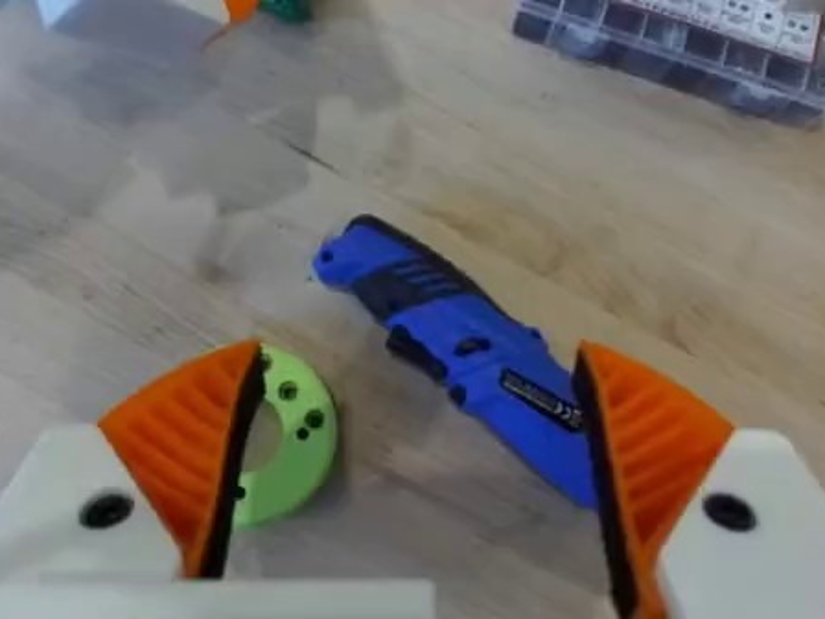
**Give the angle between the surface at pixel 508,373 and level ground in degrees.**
6

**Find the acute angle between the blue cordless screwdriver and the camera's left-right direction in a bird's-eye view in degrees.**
42

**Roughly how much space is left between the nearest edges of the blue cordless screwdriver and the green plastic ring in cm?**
3.6

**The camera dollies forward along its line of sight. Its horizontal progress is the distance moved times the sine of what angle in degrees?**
14

